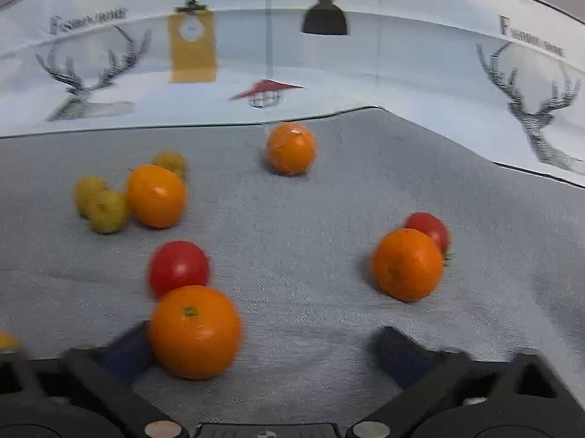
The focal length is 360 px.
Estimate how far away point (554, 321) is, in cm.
14.5
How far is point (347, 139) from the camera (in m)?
0.27
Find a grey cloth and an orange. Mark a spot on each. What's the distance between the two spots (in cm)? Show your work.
Grey cloth: at (548, 270), depth ≈ 17.2 cm
Orange: at (193, 327), depth ≈ 12.4 cm
Gap in the image plane ≈ 20.4 cm
Depth gap = 17.2 − 12.4 = 4.8 cm
Straight-line distance = √(gap in the image plane² + depth gap²) = √(20.4² + 4.8²) = 21.0 cm
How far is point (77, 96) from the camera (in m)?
0.39
